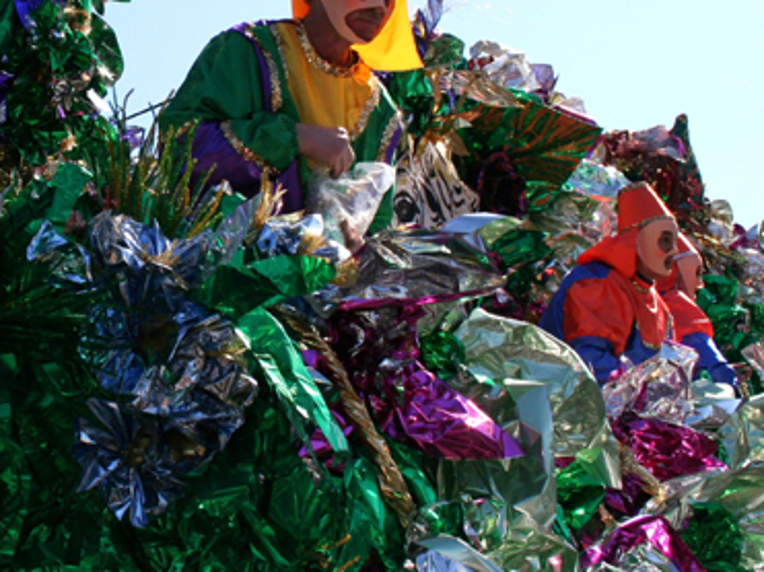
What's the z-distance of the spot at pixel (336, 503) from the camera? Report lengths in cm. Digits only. 322.8
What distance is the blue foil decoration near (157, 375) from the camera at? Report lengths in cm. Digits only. 318.0
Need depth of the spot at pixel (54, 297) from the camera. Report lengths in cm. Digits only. 330.8
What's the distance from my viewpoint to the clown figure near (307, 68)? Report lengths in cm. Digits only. 490.9
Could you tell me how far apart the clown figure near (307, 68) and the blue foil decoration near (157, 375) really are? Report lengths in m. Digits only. 1.885
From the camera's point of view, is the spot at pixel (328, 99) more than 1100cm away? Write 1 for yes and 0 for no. 0
